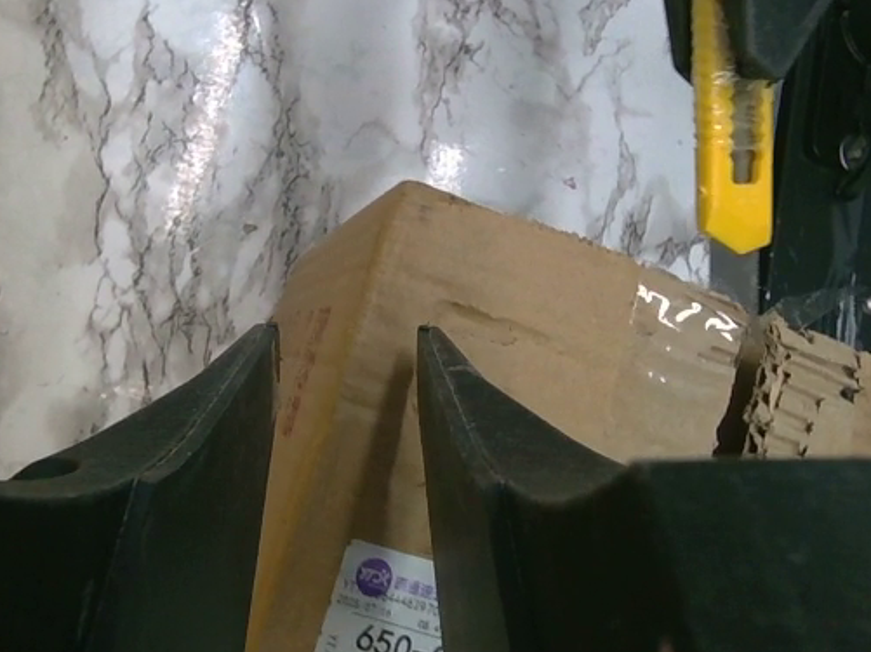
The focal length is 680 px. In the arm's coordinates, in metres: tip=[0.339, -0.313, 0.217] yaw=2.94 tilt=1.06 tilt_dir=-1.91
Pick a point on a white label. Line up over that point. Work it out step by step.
White label: pixel (383, 612)
Spot straight below the gripper: (340, 342)
Gap right in the picture ≈ 0.010 m
Gap up in the picture ≈ -0.059 m
Picture right, in the arm's axes = (cos(yaw), sin(yaw)) = (cos(2.94), sin(2.94)) = (-0.980, 0.200)
Picture up, in the arm's axes = (-sin(yaw), cos(yaw)) = (-0.200, -0.980)
Move = gap right × picture right + gap up × picture up = 0.010 × (-0.980, 0.200) + (-0.059) × (-0.200, -0.980) = (0.002, 0.060) m
Target = tip + move = (0.339, -0.313) + (0.002, 0.060) = (0.341, -0.253) m
Distance to move = √(0.002² + 0.060²) = 0.060 m
Lined up already (within 0.02 m)? 0.060 ≥ 0.02, so no
